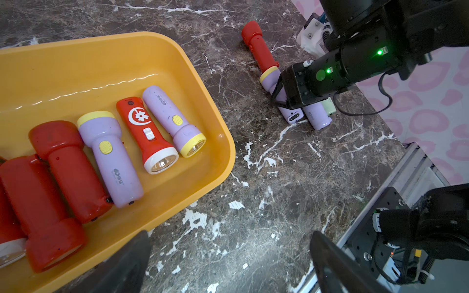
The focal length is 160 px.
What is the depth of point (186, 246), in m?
0.23
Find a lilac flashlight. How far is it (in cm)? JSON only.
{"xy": [100, 130], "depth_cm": 21.2}
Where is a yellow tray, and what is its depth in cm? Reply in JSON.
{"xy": [69, 78], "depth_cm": 23.8}
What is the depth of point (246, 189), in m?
0.29
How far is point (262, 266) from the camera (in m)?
0.25
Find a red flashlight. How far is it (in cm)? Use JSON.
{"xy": [56, 139], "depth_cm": 19.4}
